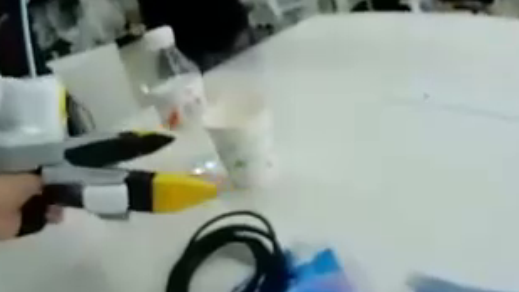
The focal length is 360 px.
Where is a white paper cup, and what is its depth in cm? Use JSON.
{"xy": [246, 136], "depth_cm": 33.9}
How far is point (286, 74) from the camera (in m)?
0.654
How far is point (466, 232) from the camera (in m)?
0.248
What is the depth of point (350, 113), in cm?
46.2
